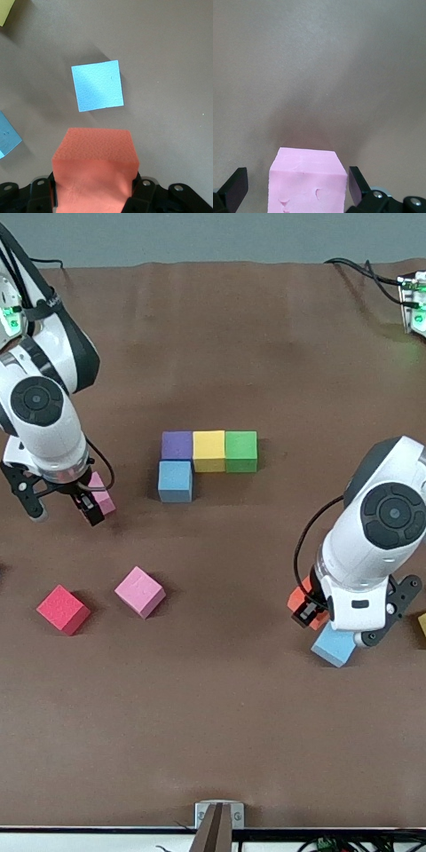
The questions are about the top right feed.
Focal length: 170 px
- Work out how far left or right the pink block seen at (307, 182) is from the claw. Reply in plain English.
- Relative to the jaws, the side-to-side position of the pink block seen at (307, 182) is 0.9 centimetres right.
